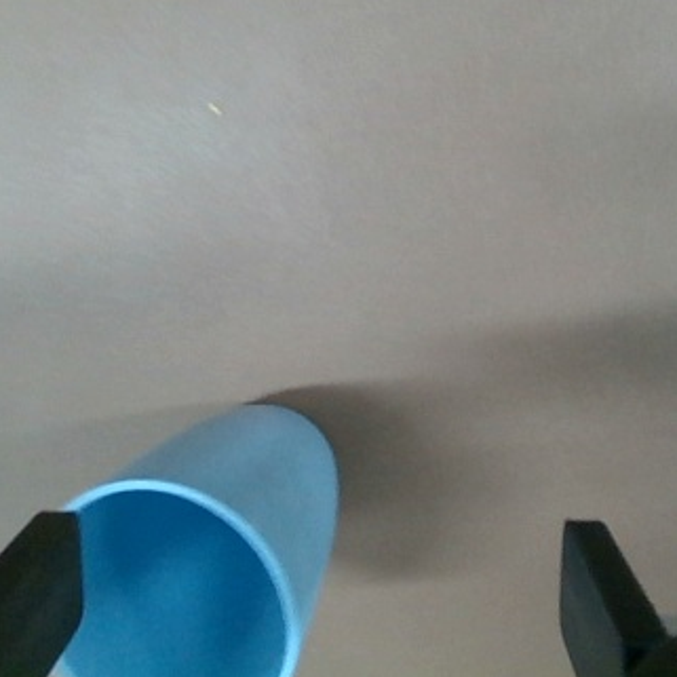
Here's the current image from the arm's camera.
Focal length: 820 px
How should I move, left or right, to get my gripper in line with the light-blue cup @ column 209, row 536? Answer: left
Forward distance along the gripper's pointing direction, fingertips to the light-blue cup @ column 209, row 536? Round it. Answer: 14 centimeters
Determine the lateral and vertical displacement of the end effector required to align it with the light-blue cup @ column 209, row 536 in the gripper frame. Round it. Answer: 5 centimeters left / 6 centimeters down
